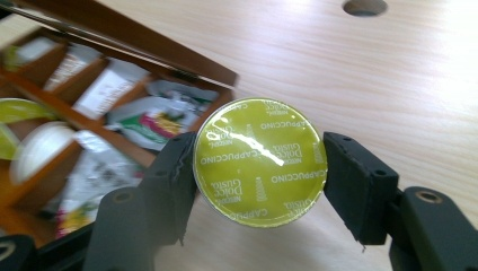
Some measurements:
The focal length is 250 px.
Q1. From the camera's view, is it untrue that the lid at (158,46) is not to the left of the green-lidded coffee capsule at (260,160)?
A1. yes

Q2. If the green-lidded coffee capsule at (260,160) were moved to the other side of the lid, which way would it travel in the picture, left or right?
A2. left

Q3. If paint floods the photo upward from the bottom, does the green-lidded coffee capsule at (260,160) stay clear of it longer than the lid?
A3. no

